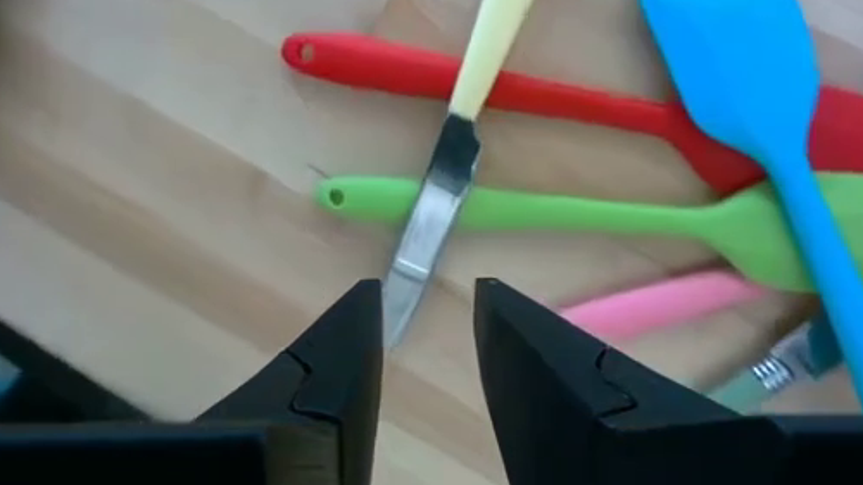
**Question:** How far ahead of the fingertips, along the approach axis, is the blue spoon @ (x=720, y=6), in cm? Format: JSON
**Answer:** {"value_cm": 8.6}

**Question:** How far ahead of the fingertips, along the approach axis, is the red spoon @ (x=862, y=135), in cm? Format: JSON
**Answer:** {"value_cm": 7.7}

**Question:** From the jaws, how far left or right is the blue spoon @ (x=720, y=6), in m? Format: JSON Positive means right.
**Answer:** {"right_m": 0.090}

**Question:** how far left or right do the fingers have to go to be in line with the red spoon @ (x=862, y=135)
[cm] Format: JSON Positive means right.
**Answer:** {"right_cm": 13.7}

